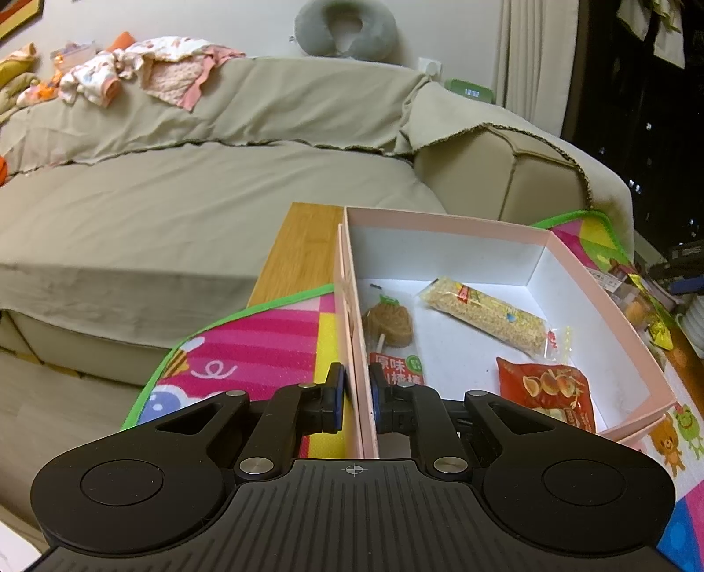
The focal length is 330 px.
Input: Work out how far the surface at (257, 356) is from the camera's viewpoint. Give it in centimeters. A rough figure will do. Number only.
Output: 20
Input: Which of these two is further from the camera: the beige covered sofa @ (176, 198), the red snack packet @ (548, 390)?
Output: beige covered sofa
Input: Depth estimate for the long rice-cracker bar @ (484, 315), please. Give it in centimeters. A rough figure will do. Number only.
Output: 24
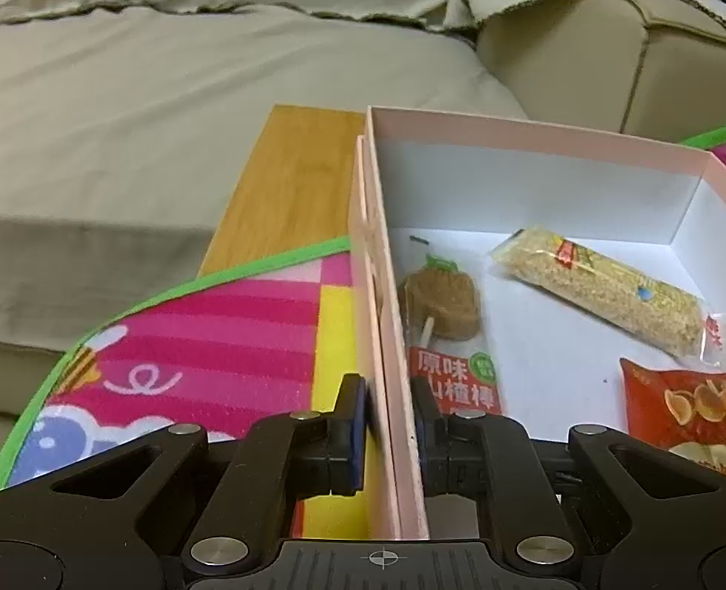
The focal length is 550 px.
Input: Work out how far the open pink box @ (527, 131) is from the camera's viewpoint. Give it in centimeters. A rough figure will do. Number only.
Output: 24
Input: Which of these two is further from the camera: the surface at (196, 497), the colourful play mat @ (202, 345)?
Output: colourful play mat @ (202, 345)
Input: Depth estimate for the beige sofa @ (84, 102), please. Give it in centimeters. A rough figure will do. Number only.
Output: 54
